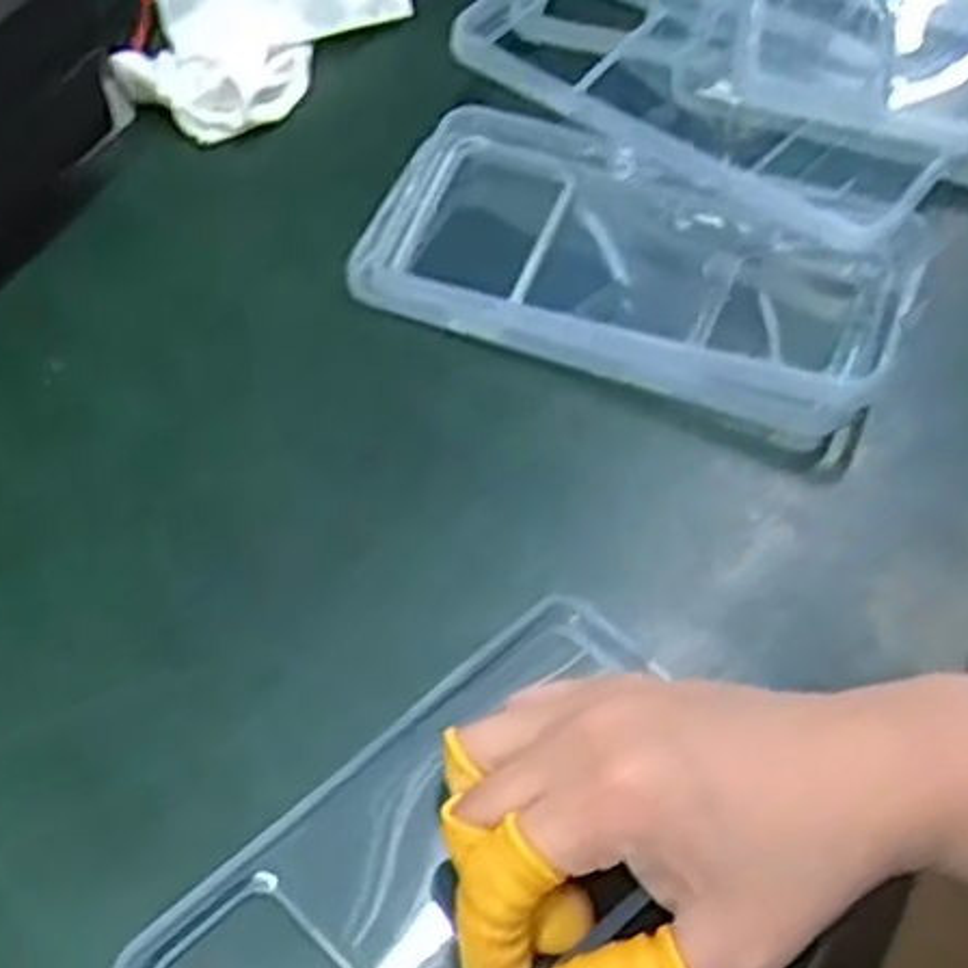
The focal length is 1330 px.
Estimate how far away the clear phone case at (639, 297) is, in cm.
43.0
